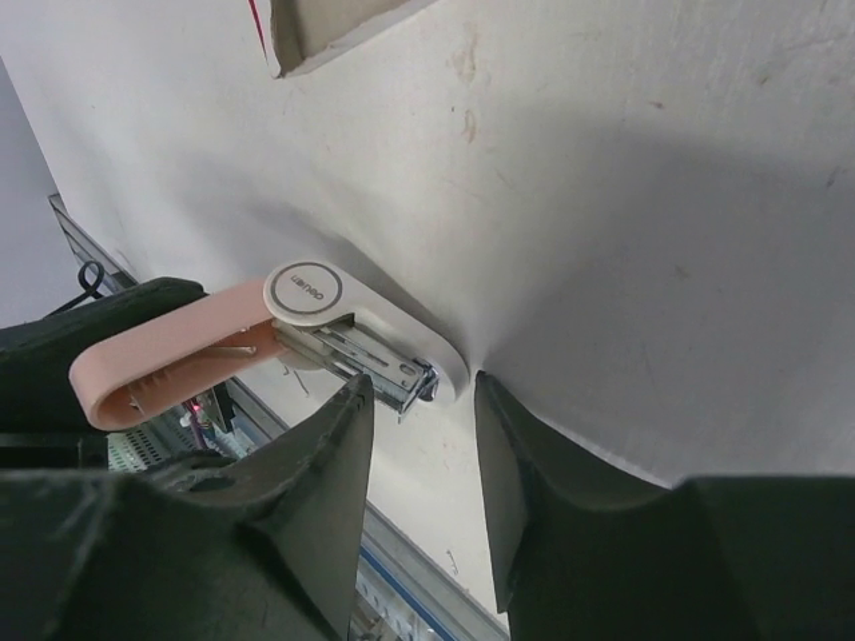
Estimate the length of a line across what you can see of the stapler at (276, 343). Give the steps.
Physical size ≈ 9.8 cm
Endpoints: (86, 350), (441, 337)
Size in the image = sqrt((441 - 86)^2 + (350 - 337)^2) = 355 px
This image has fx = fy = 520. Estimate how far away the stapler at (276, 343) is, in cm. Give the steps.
Depth = focal length * physical size / size in the image = 520 * 9.8 / 355 = 14.4 cm
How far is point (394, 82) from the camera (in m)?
0.127
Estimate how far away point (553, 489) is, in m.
0.071
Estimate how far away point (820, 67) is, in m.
0.070
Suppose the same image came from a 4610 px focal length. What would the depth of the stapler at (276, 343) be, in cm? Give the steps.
Depth = focal length * physical size / size in the image = 4610 * 9.8 / 355 = 127.3 cm
